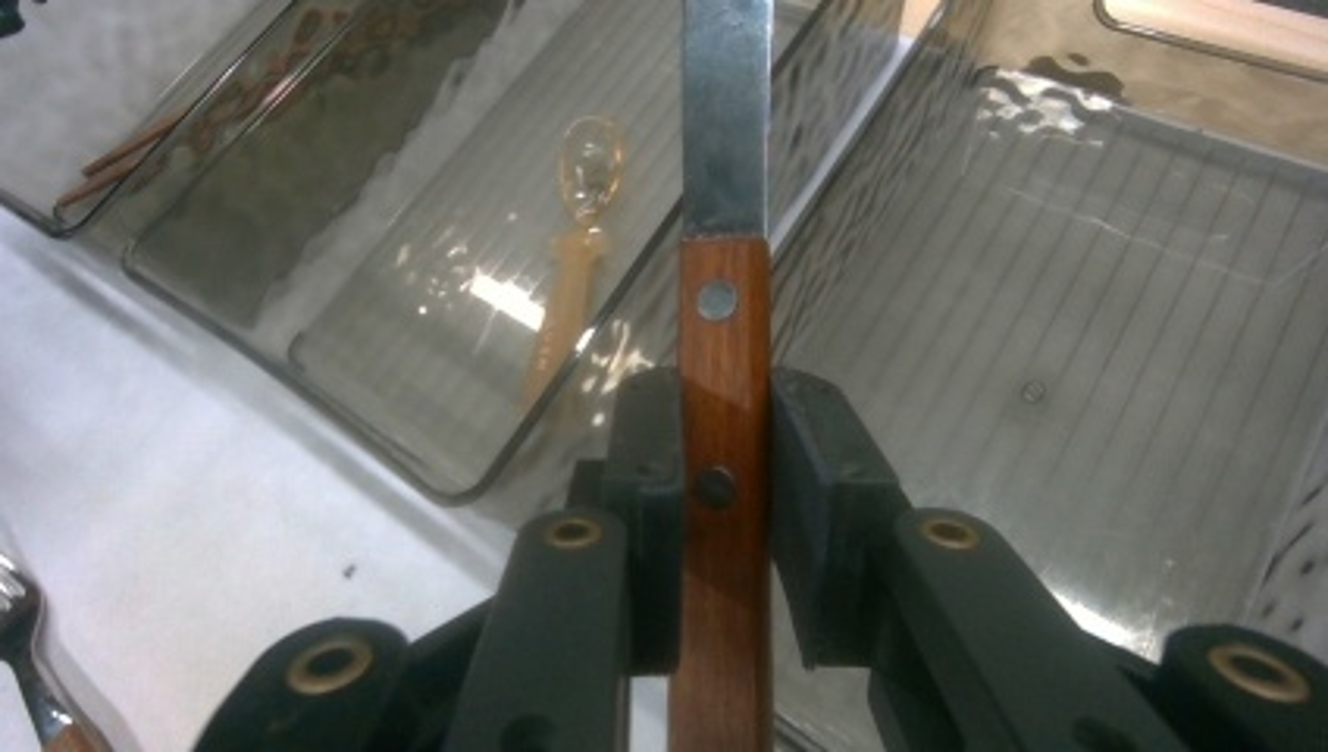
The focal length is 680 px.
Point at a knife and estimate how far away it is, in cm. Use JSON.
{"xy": [721, 358], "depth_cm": 8.4}
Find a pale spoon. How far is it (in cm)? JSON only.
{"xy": [574, 258], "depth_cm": 27.0}
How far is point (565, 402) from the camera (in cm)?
17.6
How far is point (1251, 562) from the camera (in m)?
0.197
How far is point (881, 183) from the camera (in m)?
0.229
